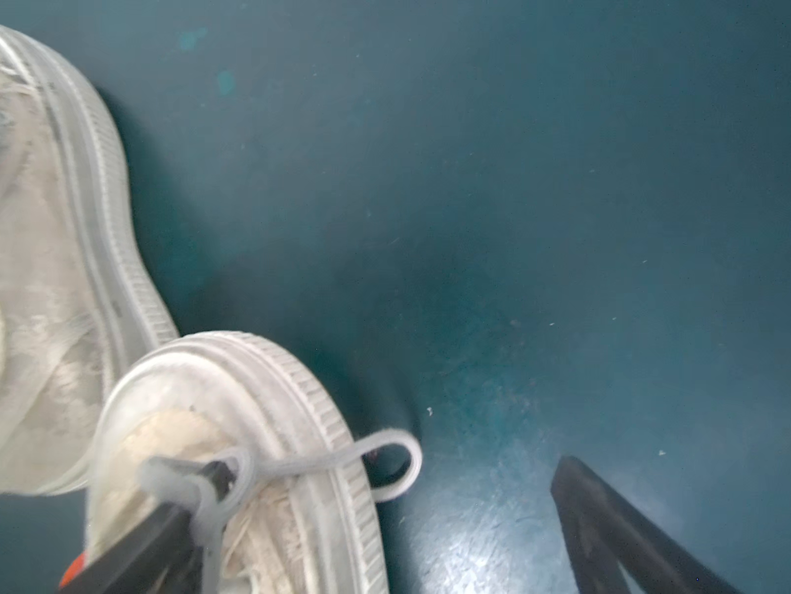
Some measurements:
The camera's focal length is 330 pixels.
Q: What forward distance along the approach axis separates the fingertips from the shoe near (34, 308)?
a. 0.050 metres b. 0.029 metres
A: a
Q: Sideways adjustment for the shoe near (34, 308)?
a. 0.138 metres to the right b. 0.138 metres to the left
A: b
